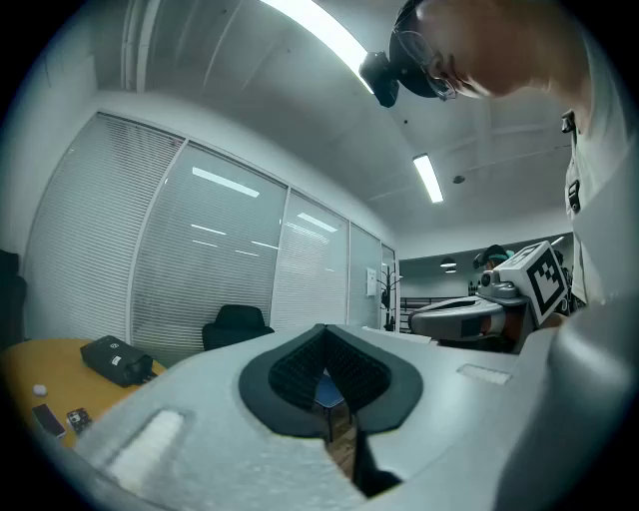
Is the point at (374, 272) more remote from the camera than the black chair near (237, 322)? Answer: Yes.
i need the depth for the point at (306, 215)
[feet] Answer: About 5.1 feet.
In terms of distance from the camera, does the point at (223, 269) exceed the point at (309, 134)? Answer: No.
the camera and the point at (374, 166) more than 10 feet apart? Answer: No.
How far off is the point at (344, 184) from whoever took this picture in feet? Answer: About 7.0 feet.
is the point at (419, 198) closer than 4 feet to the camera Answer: No.
